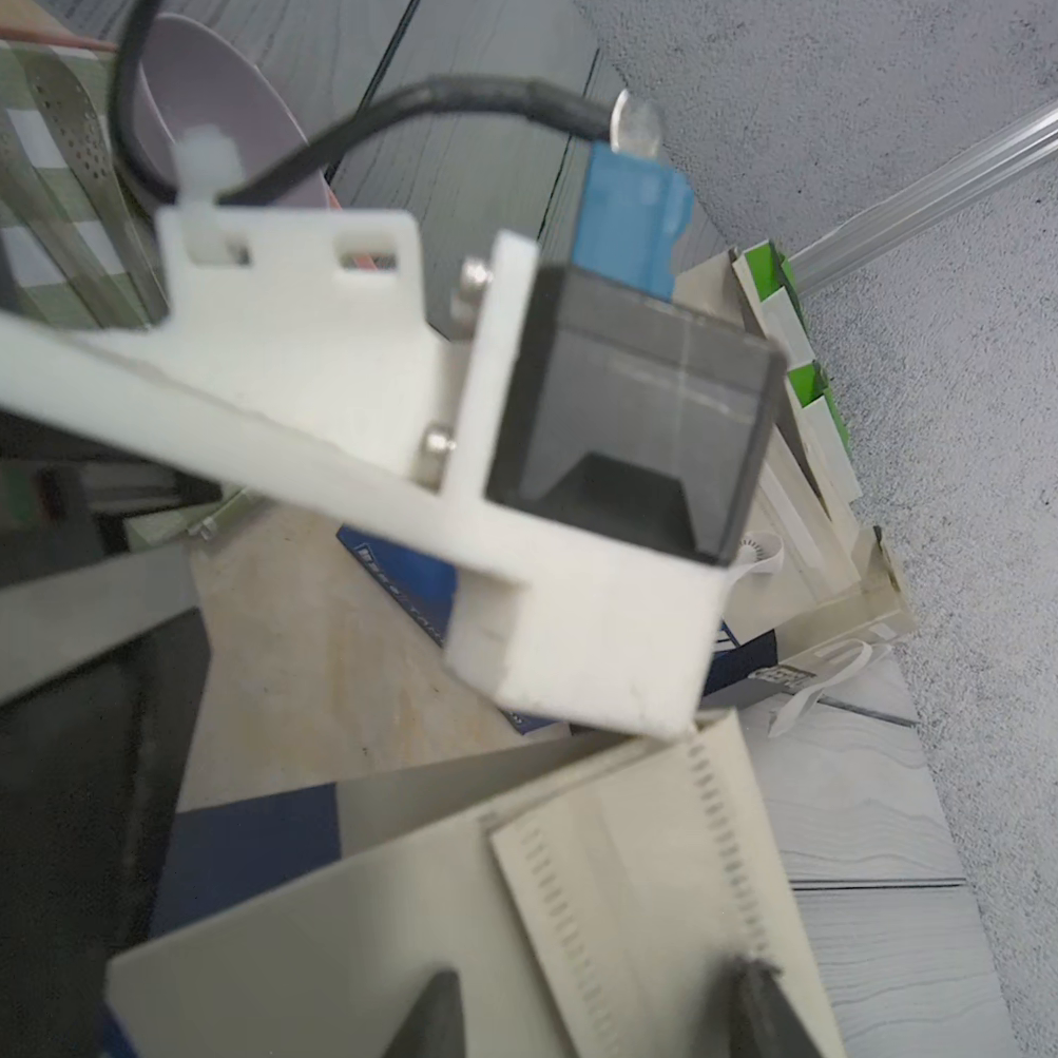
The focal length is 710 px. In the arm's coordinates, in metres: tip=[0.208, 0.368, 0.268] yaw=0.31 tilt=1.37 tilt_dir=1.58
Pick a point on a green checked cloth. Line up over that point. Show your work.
Green checked cloth: at (31, 137)
Going straight down, the gripper lands at: (609, 981)
Gap right in the picture ≈ -0.142 m
Gap up in the picture ≈ 0.321 m
Picture right, in the arm's axes = (cos(yaw), sin(yaw)) = (cos(0.31), sin(0.31)) = (0.952, 0.305)
Picture up, in the arm's axes = (-sin(yaw), cos(yaw)) = (-0.305, 0.952)
Move = gap right × picture right + gap up × picture up = -0.142 × (0.952, 0.305) + 0.321 × (-0.305, 0.952) = (-0.233, 0.262) m
Goal = tip + move = (0.208, 0.368) + (-0.233, 0.262) = (-0.025, 0.630) m
Length of the move = √((-0.233)² + 0.262²) = 0.351 m
Already lined up (within 0.02 m)? 0.351 ≥ 0.02, so no
